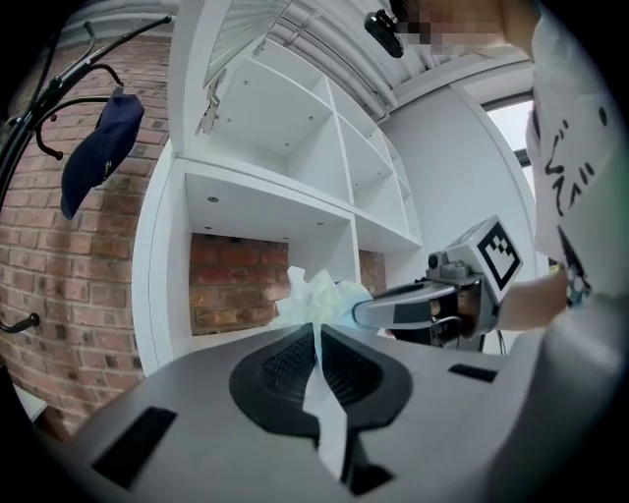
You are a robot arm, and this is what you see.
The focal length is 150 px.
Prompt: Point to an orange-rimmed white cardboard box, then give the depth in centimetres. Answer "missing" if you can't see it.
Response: missing

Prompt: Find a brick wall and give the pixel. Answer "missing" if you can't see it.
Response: (231, 284)

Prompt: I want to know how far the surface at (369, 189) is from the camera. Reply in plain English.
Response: About 68 cm.

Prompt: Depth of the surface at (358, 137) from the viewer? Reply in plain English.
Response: The camera is 42 cm from the surface at (358, 137).

